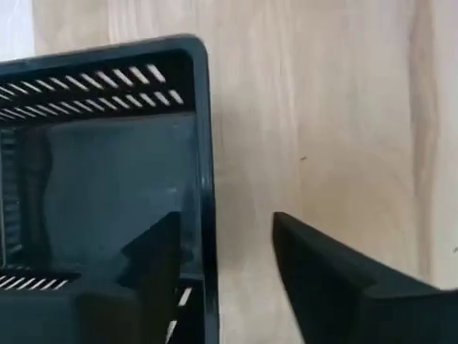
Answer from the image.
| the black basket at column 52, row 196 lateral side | Left. |
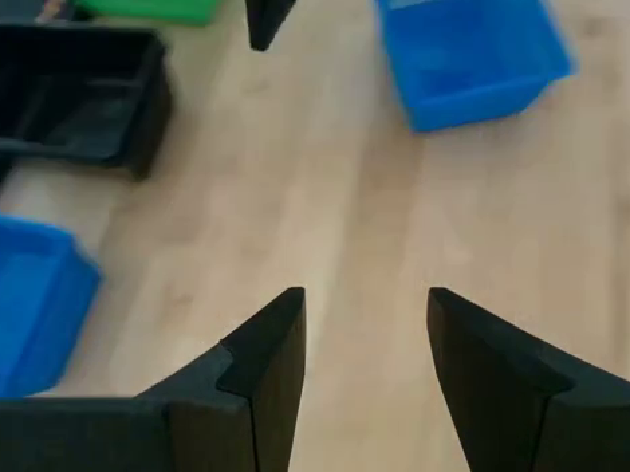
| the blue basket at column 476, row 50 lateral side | Right. |
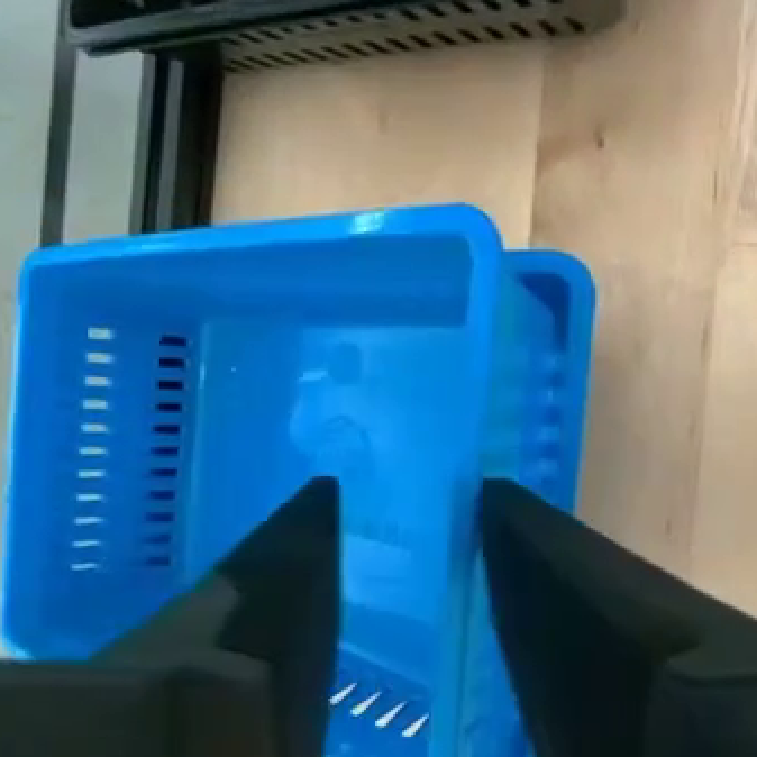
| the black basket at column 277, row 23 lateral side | Left. |
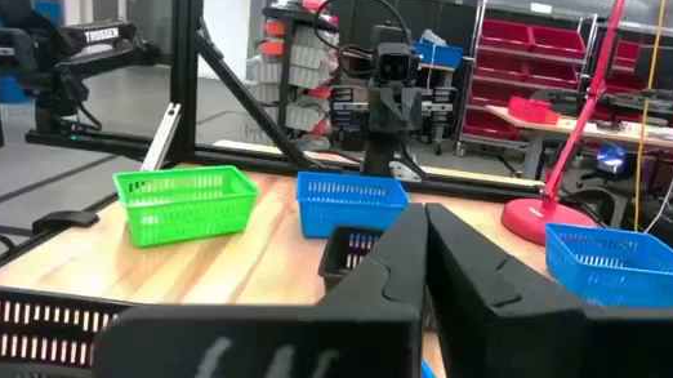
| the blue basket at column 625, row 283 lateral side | Right. |
